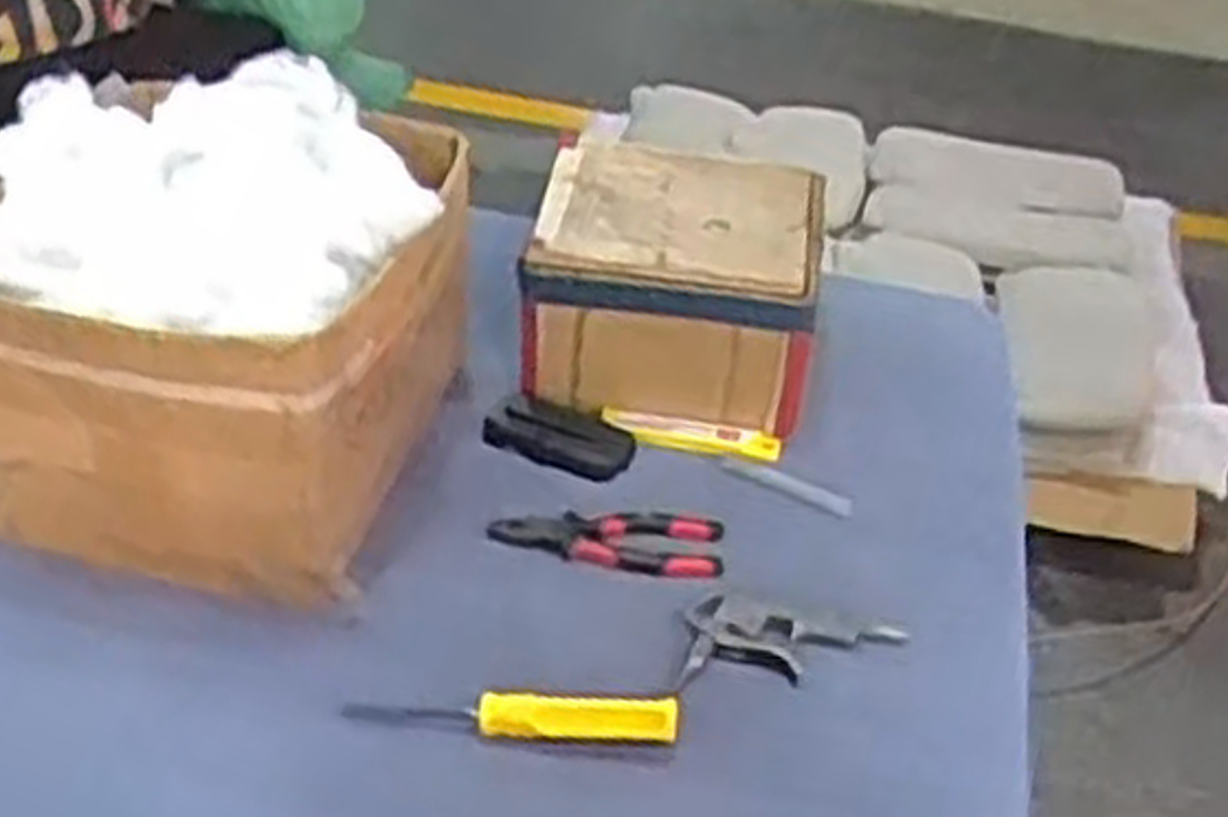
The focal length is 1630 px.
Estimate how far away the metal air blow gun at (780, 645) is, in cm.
104.7
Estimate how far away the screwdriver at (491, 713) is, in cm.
95.0
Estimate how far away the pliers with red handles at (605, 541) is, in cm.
110.8
